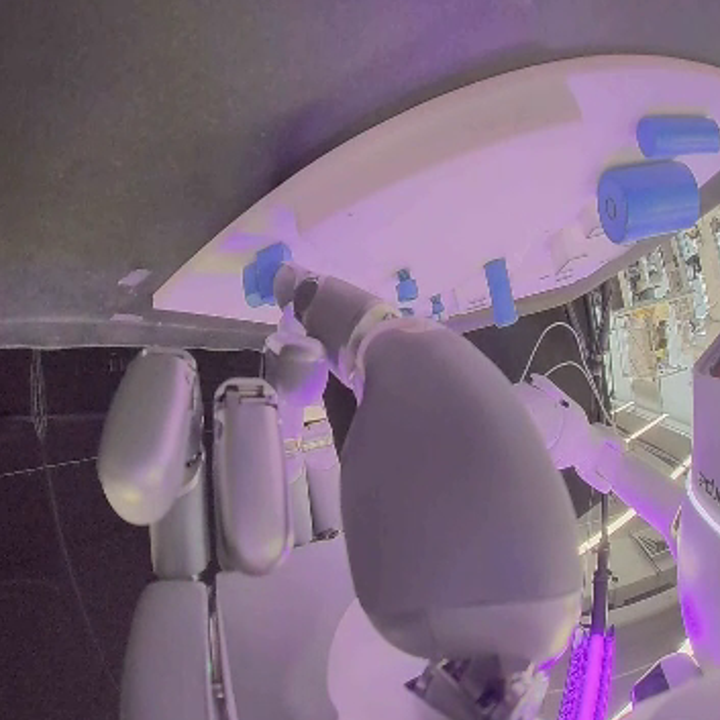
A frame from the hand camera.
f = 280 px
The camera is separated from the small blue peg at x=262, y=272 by 13.1 cm.
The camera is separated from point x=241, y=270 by 14.6 cm.
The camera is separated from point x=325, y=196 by 9.8 cm.
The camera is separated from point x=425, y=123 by 8.2 cm.
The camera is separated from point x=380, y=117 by 8.5 cm.
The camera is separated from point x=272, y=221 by 11.4 cm.
